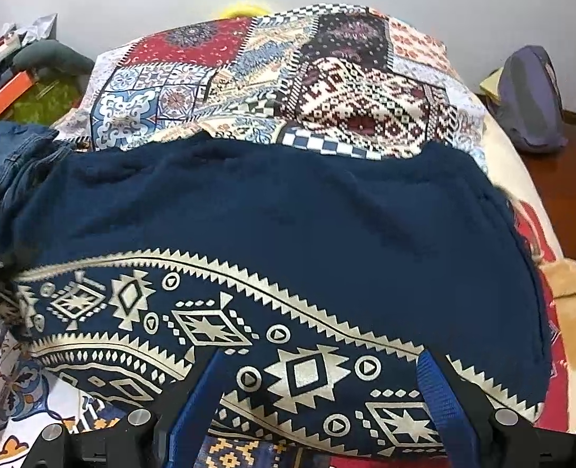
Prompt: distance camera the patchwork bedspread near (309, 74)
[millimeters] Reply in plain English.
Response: The patchwork bedspread near (309, 74) has a depth from the camera of 408 millimeters.

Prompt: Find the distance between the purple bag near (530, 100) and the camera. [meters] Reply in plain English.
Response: The depth of the purple bag near (530, 100) is 0.898 meters.

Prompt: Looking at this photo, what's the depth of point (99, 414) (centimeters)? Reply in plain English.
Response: In this image, the depth of point (99, 414) is roughly 15.2 centimeters.

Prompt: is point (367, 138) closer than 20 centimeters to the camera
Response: No.

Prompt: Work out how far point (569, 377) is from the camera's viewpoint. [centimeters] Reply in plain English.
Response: Point (569, 377) appears at a camera distance of 13.6 centimeters.

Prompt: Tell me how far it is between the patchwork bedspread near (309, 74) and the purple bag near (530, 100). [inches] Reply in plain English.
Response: The patchwork bedspread near (309, 74) and the purple bag near (530, 100) sit about 41.0 inches from each other.

